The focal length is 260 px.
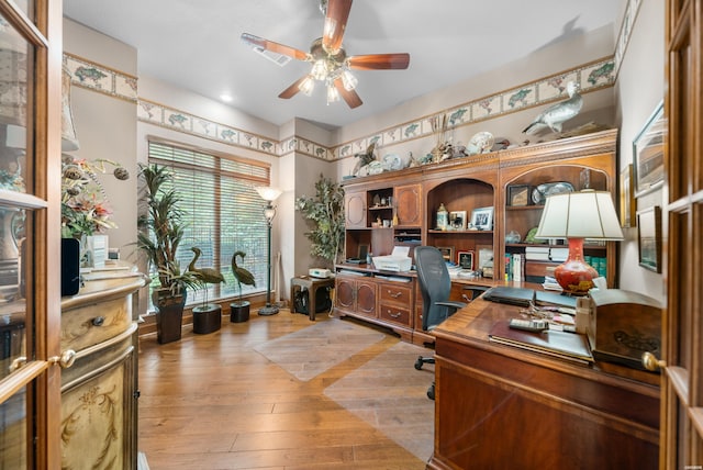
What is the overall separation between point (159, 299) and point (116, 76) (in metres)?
2.26

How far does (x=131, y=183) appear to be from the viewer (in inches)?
102

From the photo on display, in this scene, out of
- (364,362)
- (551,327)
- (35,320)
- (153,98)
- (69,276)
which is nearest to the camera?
(35,320)

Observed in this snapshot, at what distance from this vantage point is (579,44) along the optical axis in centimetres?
233

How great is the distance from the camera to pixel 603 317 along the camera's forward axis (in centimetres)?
82

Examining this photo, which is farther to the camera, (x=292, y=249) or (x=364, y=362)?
(x=292, y=249)

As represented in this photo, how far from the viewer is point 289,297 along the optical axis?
13.4 ft

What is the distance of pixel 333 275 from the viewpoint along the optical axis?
12.8 feet

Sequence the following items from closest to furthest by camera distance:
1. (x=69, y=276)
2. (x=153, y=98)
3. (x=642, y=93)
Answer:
(x=69, y=276) → (x=642, y=93) → (x=153, y=98)

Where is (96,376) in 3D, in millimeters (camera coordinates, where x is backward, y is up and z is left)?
(-897, -496, 898)

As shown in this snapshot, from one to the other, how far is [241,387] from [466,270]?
246 centimetres

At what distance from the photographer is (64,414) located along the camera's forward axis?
2.63ft

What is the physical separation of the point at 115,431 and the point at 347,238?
3110 millimetres

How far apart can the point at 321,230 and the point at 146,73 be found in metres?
2.79

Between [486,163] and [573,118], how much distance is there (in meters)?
0.86

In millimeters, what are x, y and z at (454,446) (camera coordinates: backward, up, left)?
(-1121, -928, -451)

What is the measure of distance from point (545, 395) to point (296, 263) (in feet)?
11.3

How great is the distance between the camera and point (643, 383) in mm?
751

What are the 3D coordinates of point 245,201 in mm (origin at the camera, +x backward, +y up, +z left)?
(-3898, 512, 1618)

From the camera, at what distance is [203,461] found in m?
1.36

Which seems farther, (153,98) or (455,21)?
(153,98)

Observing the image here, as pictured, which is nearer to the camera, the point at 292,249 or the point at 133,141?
the point at 133,141

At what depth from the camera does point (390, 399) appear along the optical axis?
188cm
